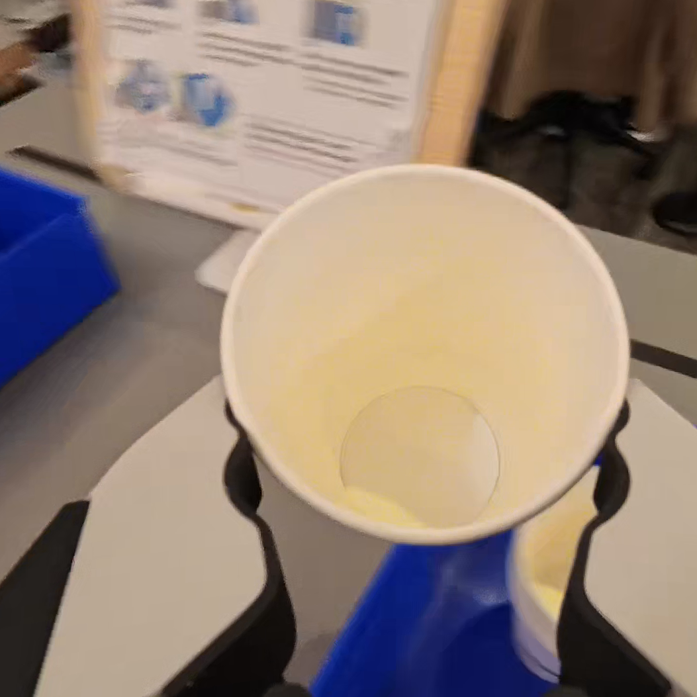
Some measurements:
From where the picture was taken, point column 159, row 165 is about 19.6in away.
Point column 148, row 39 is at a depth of 18.8in.
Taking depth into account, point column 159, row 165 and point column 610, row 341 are 18.2in apart.
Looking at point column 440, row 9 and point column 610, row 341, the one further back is point column 440, row 9.
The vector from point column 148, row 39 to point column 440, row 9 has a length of 9.4in.
